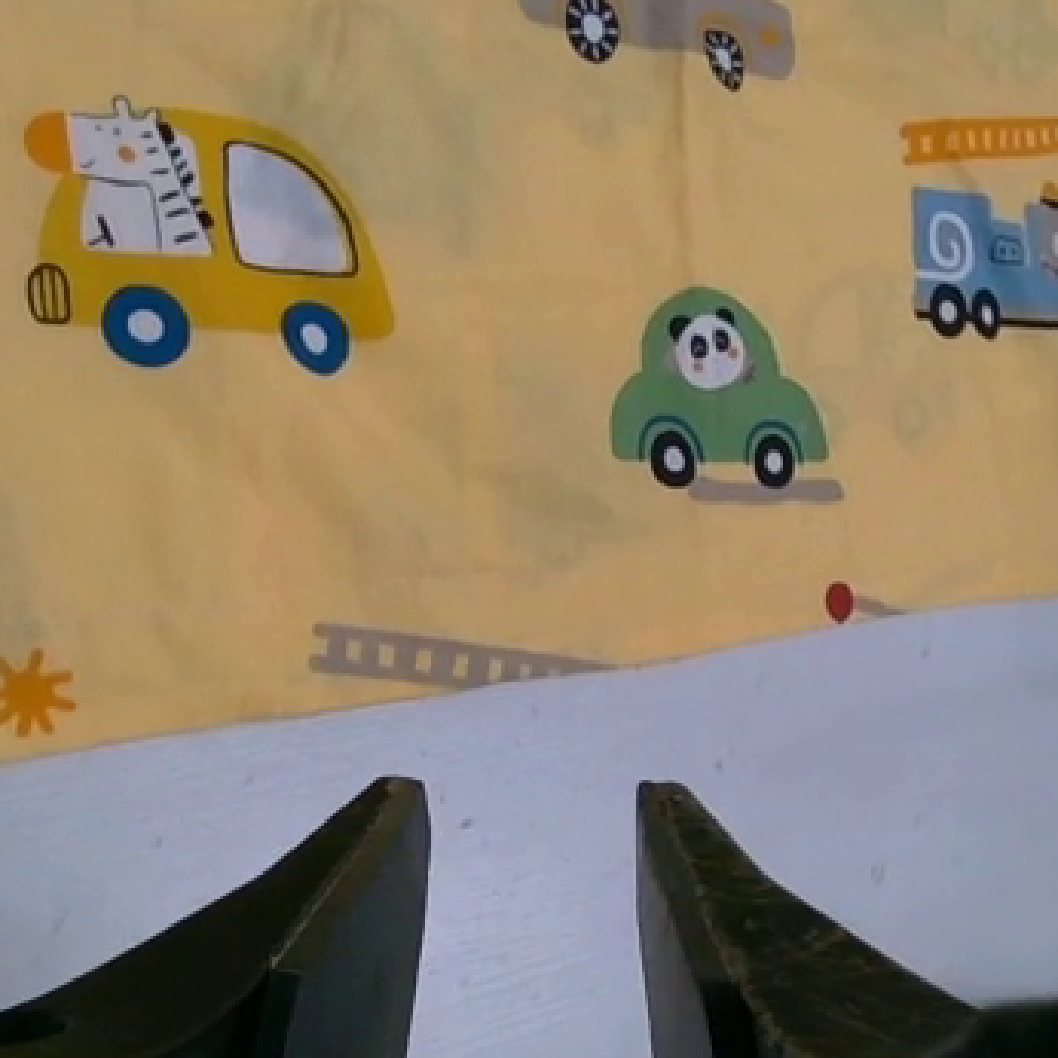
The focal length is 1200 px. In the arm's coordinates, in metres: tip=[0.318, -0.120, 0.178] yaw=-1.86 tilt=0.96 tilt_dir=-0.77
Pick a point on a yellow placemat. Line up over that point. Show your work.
Yellow placemat: at (129, 325)
Where the gripper would land: (167, 697)
Error right in the image ≈ -0.007 m
Error up in the image ≈ 0.087 m
Image right, in the arm's axes = (cos(yaw), sin(yaw)) = (cos(-1.86), sin(-1.86)) = (-0.285, -0.958)
Image up, in the arm's axes = (-sin(yaw), cos(yaw)) = (0.958, -0.285)
Move = error right · image right + error up · image up = -0.007 · (-0.285, -0.958) + 0.087 · (0.958, -0.285) = (0.085, -0.018) m
Target = tip + move = (0.318, -0.120) + (0.085, -0.018) = (0.403, -0.138) m
Distance to move = √(0.085² + (-0.018)²) = 0.087 m
Lined up before the move (within 0.02 m)? 0.087 ≥ 0.02, so no
